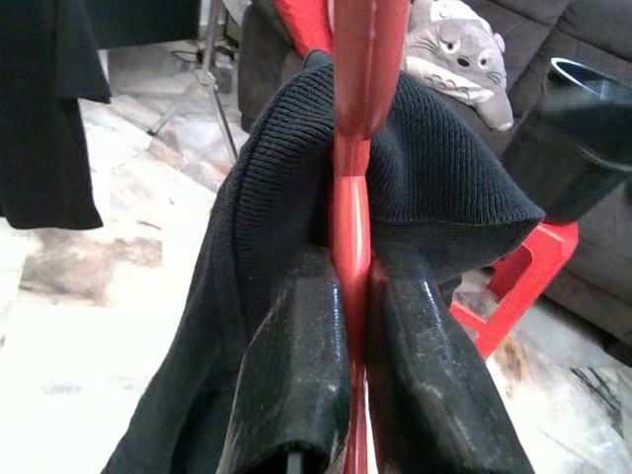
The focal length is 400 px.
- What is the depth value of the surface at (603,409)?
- roughly 46.3 in
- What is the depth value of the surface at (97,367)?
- roughly 31.6 in
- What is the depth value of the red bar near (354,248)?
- roughly 3.3 in
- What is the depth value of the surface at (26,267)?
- roughly 35.5 in
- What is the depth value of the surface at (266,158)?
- roughly 3.5 in
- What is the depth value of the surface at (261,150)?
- roughly 3.5 in
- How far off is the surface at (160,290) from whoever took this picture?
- roughly 37.9 in
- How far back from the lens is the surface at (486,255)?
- roughly 4.6 in
